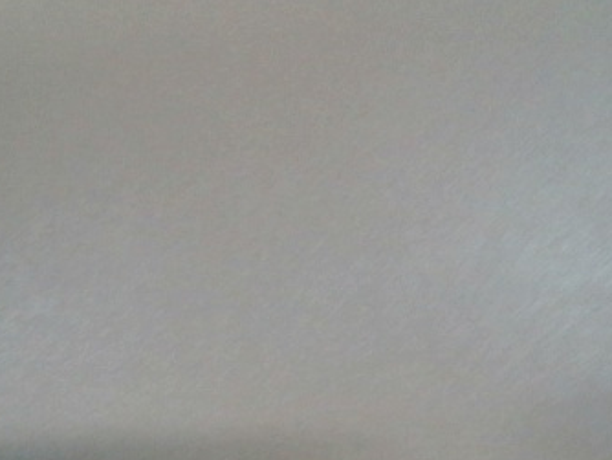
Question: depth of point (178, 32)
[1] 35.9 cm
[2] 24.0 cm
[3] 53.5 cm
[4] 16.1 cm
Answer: 2

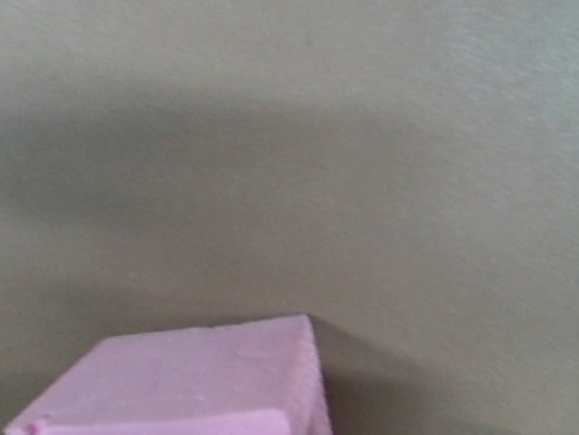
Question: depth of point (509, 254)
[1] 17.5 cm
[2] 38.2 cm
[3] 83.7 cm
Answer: 1

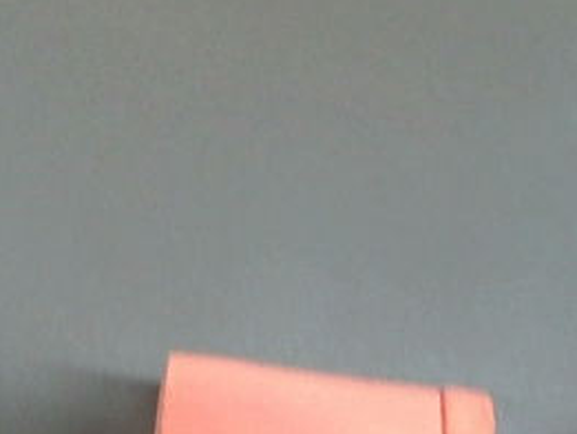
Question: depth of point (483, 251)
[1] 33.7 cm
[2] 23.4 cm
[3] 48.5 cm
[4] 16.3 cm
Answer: 2

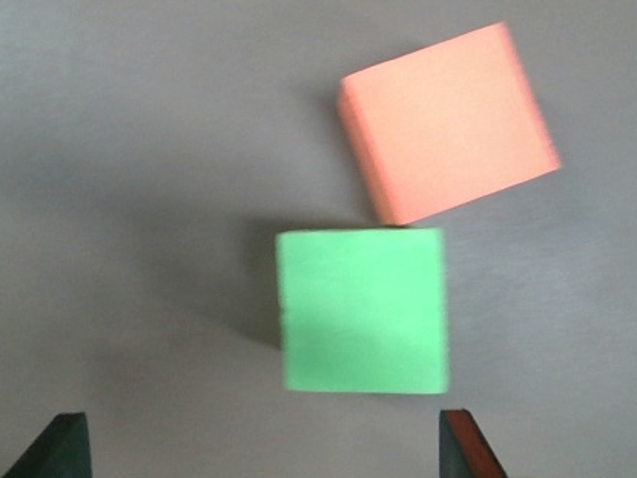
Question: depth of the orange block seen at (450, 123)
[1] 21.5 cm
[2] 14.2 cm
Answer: 1

